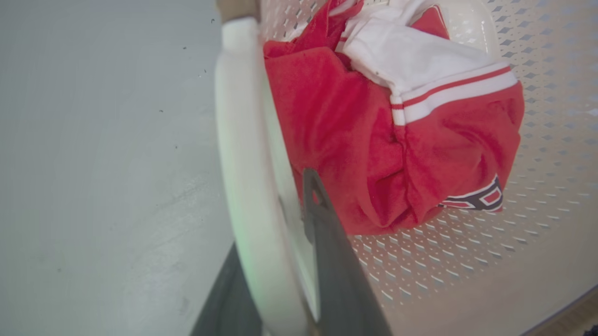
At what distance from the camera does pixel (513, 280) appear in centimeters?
14.8

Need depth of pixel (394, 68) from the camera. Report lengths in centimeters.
14.9

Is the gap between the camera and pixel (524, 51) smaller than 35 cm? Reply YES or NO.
YES

